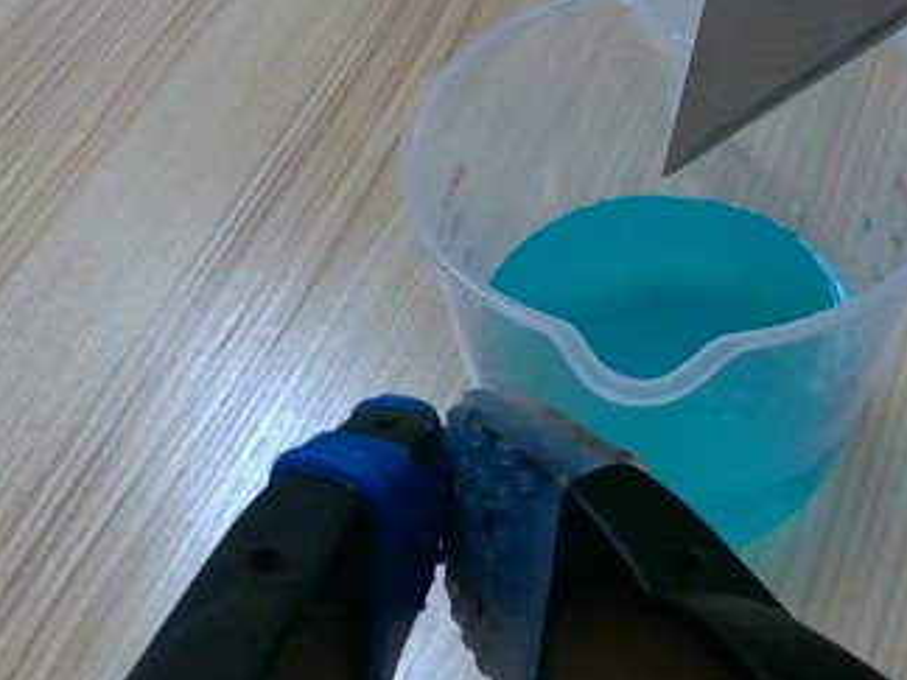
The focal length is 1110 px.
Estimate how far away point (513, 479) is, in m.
0.108
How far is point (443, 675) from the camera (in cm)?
23.1
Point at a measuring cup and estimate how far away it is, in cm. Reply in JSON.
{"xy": [544, 124], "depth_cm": 22.8}
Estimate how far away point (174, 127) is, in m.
0.340
